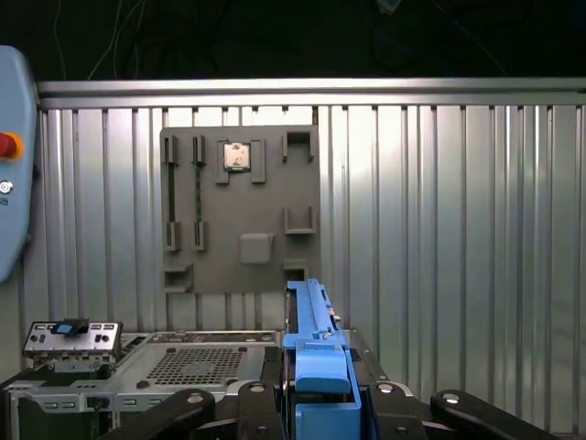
Prompt: Quick sanity check: point 528,336 more than 10 in out from the camera? (Y/N)
Response: Y

Prompt: Along the viewing direction, how far away is point 267,147 (inches)? Number only.
Response: 18.6

Prompt: Please tell me whether point 209,403 or point 278,42 is farther from the camera.
Response: point 278,42

Prompt: depth of point 255,17
I need it in inches. Number only.
Response: 50.9

Prompt: the depth at point 552,294 (inches)? Number only.
Response: 19.5

Prompt: What's the distance to point 167,214 from the camera position (inches)? Number only.
Response: 18.2

Prompt: Please compute the straight-line distance between point 255,17 and point 278,42. I need it in inches. Number only.
Response: 4.8

